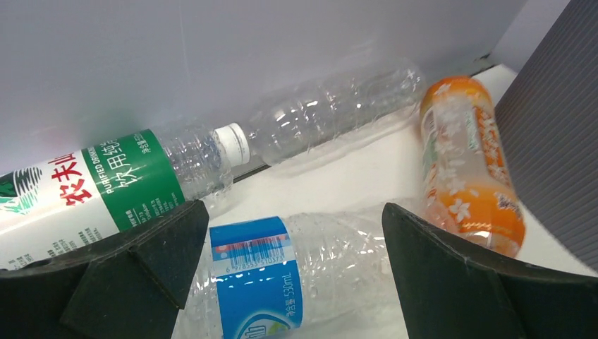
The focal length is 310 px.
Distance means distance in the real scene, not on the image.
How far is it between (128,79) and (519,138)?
12.59 inches

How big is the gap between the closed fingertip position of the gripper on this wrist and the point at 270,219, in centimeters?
2.6

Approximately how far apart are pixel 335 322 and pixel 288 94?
0.566 ft

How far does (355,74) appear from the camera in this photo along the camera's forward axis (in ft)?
0.91

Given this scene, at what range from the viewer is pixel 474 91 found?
277 millimetres

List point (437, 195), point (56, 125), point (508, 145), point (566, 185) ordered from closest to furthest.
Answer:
point (56, 125) → point (437, 195) → point (566, 185) → point (508, 145)

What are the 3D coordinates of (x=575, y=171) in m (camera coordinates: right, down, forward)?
(0.217, -0.001, 0.241)

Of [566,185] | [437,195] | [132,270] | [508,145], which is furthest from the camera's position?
[508,145]

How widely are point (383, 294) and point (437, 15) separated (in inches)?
12.01

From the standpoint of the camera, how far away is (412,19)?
31.4cm

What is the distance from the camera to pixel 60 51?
146mm

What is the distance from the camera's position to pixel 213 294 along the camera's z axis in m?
0.14

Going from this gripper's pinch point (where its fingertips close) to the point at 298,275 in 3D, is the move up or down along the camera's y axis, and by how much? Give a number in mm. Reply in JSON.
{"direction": "down", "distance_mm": 33}

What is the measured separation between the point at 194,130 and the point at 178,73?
1.44 inches

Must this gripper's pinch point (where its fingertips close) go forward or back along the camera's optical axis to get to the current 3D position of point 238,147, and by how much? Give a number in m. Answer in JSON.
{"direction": "forward", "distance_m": 0.071}

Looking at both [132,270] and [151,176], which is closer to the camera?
[132,270]

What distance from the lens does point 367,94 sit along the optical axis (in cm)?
26.5

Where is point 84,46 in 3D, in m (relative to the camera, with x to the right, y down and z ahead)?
(-0.109, -0.063, 0.151)

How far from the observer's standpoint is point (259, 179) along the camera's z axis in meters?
0.25

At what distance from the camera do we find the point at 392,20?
0.964 feet

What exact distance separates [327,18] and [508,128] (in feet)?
0.66

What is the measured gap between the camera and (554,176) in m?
0.26

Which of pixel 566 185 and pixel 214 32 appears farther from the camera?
pixel 566 185

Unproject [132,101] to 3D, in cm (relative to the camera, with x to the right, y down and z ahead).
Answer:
(-10.5, -4.4, 18.7)

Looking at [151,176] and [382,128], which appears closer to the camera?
[151,176]

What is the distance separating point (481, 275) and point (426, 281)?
1.24 inches

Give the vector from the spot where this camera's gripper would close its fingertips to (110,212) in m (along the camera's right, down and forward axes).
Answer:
(-0.096, 0.004, 0.009)
